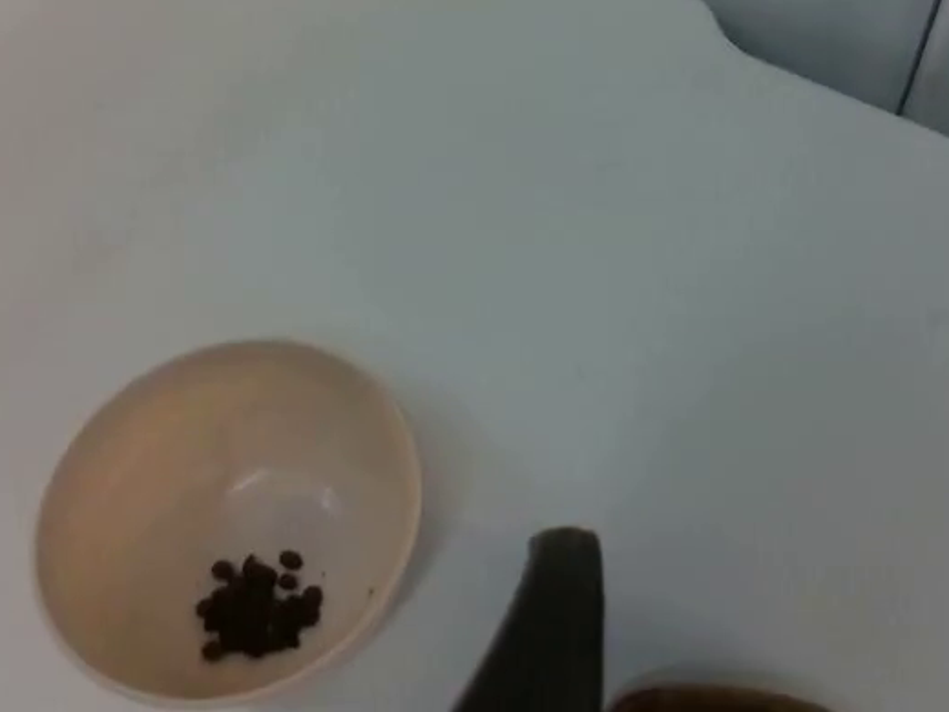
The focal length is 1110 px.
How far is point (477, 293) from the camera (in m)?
0.55
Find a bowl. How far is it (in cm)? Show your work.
Position in the image: (223, 515)
Endpoints: (152, 370), (303, 672)
Size in the image = √((303 − 152)² + (672 − 370)²) = 338 px
Real size ≈ 13.5 cm
Distance = focal length × real size / size in the image = 1110 × 13.5 / 338 = 44.3 cm
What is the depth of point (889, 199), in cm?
57.0
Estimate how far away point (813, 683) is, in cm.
44.2
